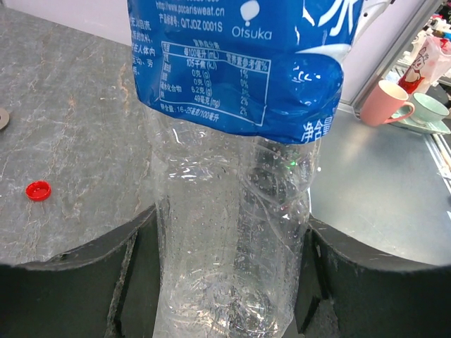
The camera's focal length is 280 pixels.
- Can you tell how far the red cap at x=38, y=191 is from the camera in millimeters?
= 404
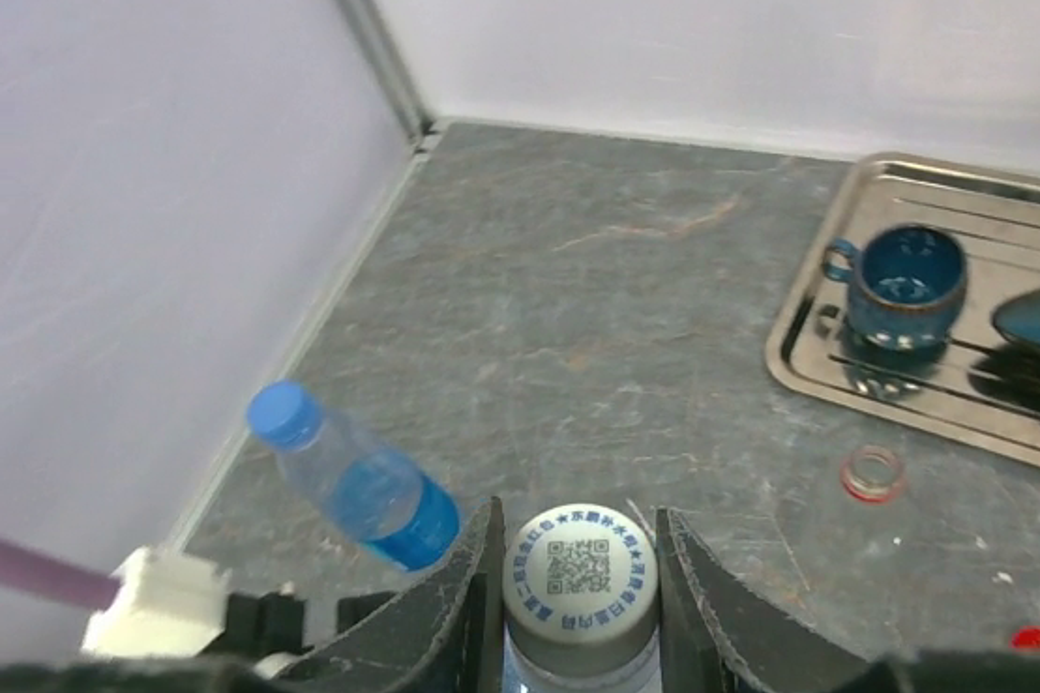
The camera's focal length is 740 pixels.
- Can you tell how far the dark blue cup at x=906, y=281 is from the camera in millimeters?
= 548
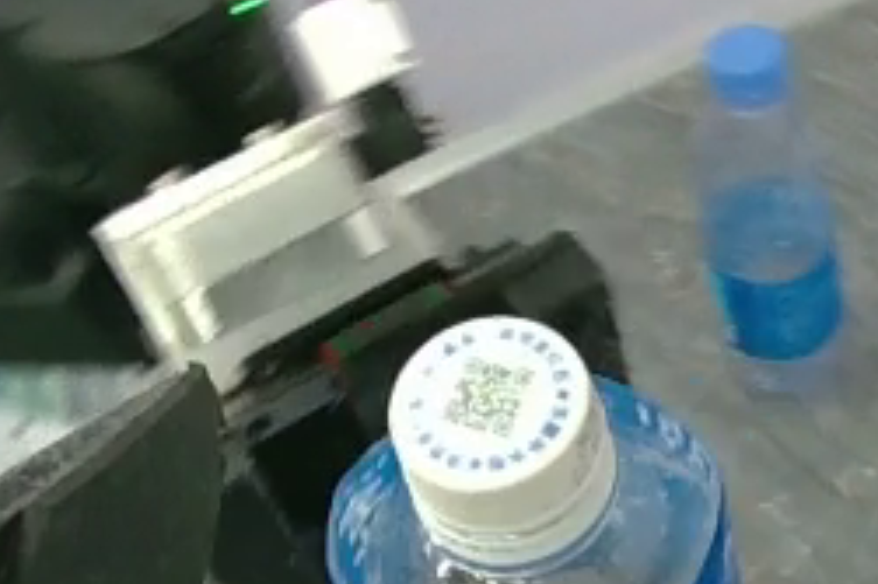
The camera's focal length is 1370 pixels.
- Can you tell how far the blue cap at x=746, y=61 is from the camera in millimeters?
= 546
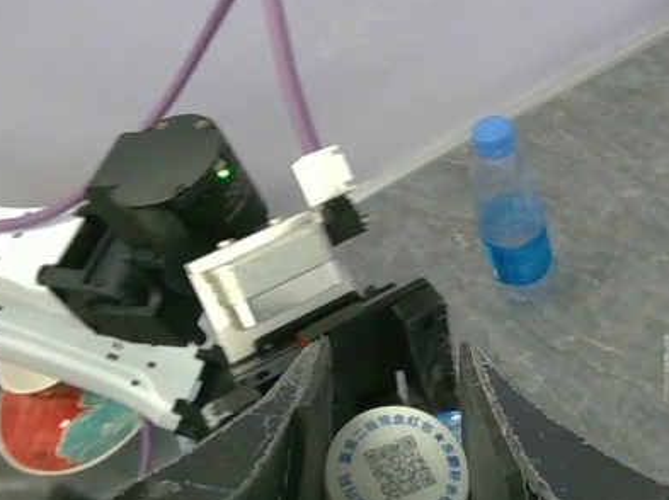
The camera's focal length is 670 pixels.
- Can you tell how far the blue cap at x=491, y=136 is from the camera in millimeters?
= 515
